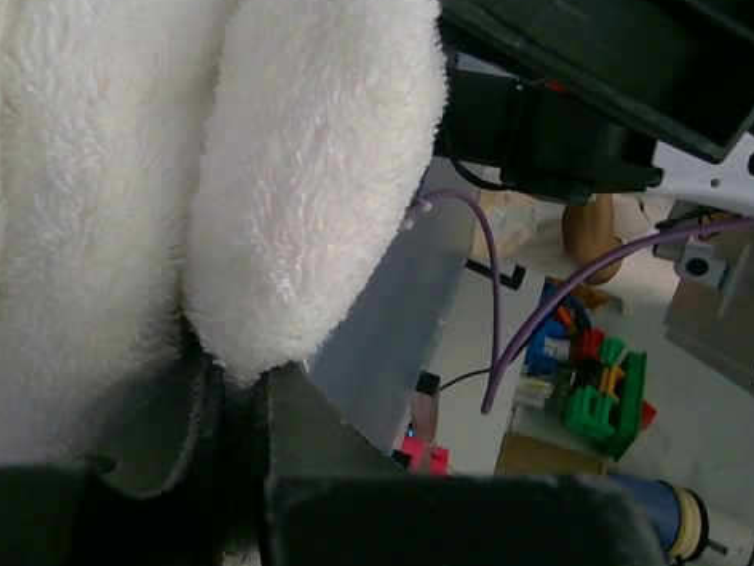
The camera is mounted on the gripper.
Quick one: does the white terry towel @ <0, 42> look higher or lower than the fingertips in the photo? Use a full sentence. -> In the photo, the white terry towel @ <0, 42> appears higher than the fingertips.
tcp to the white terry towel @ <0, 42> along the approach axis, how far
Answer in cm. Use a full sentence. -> The gripper's remaining advance to be level with the white terry towel @ <0, 42> is 0.7 cm.
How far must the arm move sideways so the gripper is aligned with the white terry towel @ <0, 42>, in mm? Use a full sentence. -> Centering the tool tip on the white terry towel @ <0, 42> calls for a sideways translation of 37 mm to the left.
